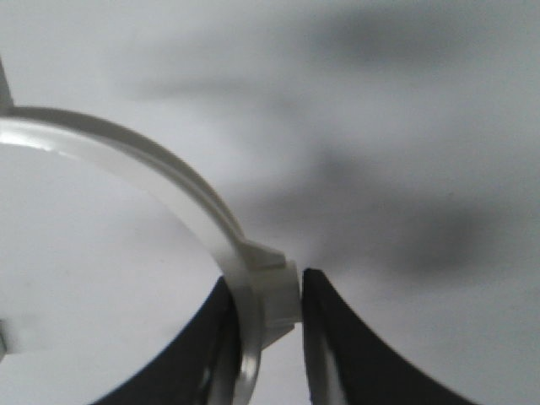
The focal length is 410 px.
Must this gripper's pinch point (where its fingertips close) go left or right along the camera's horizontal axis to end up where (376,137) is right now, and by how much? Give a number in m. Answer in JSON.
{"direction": "right", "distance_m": 0.046}

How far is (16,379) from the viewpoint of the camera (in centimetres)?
22.8

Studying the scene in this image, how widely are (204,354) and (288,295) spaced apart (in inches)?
1.55

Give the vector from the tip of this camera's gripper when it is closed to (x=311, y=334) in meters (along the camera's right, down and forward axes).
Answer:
(0.006, -0.004, -0.035)

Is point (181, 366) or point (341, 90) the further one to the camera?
point (341, 90)

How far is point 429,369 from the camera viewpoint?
21.7 cm

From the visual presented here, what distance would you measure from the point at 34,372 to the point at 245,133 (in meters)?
0.175

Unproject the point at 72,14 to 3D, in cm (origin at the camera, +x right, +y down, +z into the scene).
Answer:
(-8.3, -7.6, 17.9)

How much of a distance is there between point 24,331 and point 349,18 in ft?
0.728

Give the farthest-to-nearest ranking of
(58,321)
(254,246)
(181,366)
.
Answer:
(58,321) → (254,246) → (181,366)

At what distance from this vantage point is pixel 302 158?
0.620 ft

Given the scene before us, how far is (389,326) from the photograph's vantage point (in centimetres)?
21.1

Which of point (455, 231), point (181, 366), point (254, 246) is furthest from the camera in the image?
point (455, 231)

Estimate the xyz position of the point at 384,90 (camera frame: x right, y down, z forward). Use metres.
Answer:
(0.051, -0.044, 0.181)

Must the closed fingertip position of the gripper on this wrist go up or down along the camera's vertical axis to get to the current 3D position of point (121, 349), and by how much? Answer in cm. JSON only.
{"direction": "down", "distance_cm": 5.2}

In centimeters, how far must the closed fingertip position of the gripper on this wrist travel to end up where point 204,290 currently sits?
10.2

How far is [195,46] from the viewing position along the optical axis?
179 mm

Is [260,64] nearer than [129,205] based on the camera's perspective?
Yes

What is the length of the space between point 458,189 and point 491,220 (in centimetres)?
2.3

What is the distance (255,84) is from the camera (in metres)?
0.181

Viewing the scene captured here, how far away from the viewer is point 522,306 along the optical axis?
20.7 cm

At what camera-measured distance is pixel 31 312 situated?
217 millimetres

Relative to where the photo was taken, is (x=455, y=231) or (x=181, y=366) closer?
(x=181, y=366)

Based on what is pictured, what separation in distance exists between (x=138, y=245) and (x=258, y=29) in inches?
4.60

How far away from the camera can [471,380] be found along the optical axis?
0.716 ft

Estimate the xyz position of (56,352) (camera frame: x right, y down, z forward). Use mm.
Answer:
(-113, 85, 224)

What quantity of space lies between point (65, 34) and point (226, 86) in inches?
2.87
